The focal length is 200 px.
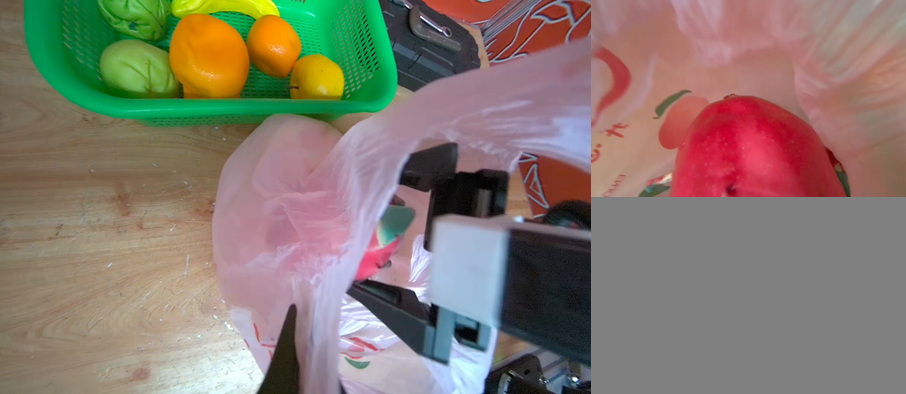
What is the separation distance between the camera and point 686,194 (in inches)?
2.66

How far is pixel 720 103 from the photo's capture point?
92 millimetres

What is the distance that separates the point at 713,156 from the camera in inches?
2.73

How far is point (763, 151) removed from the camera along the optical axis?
68mm

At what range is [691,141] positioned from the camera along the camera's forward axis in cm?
8.0

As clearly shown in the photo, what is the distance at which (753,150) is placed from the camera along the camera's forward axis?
0.224 ft
